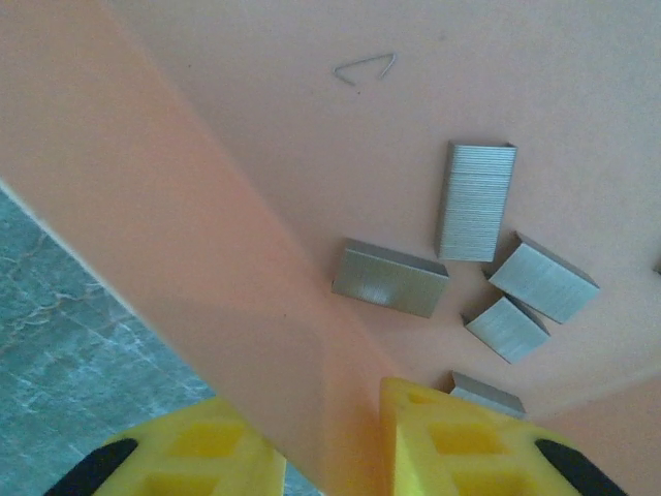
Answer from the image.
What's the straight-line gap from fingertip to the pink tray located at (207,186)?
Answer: The fingertips are 0.055m from the pink tray located at (207,186).
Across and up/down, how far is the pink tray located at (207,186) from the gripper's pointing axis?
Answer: The alignment correction needed for the pink tray located at (207,186) in the gripper's frame is 0.026m left and 0.047m up.
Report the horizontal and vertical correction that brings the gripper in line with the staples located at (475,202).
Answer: Correction is 0.031m right and 0.042m up.
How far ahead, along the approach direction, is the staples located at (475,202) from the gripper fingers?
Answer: About 0.017m, forward only.
